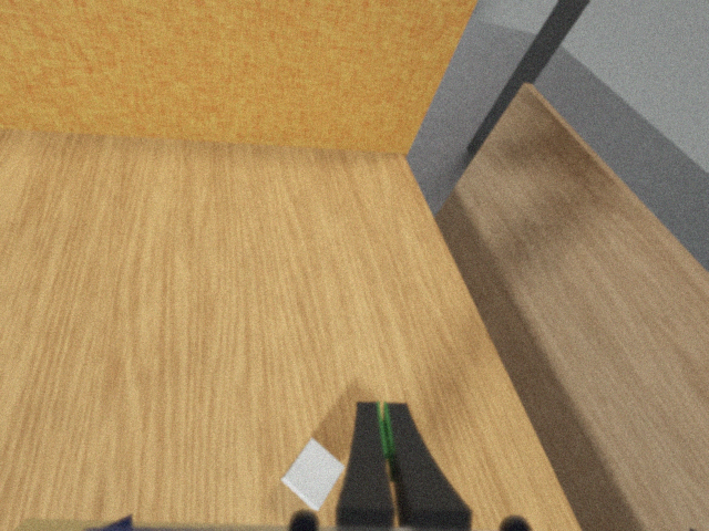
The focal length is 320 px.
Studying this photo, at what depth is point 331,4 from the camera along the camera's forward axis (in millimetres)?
447

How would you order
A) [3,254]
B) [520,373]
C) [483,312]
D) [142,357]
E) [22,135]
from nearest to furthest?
[142,357] < [3,254] < [22,135] < [520,373] < [483,312]

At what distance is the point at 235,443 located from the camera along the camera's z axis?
0.33 meters

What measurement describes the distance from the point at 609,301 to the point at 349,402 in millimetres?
458

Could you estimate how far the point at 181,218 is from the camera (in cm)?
47.0

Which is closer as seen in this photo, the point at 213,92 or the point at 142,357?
the point at 142,357

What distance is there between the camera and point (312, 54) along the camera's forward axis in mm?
494

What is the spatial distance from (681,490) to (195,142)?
0.92 metres

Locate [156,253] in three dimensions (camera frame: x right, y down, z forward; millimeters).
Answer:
(-265, -16, 429)

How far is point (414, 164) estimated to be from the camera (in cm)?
207.9

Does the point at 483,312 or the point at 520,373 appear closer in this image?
the point at 520,373

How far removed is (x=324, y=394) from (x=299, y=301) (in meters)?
0.13

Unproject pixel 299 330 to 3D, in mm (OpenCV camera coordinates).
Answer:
(-72, 85, 420)

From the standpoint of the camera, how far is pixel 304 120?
0.58 metres

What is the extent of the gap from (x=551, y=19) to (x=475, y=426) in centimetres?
214.6

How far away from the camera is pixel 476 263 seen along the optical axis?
2.665ft

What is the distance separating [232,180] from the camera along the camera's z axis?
1.756 feet

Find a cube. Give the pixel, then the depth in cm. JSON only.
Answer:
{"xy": [312, 474], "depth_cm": 30.1}
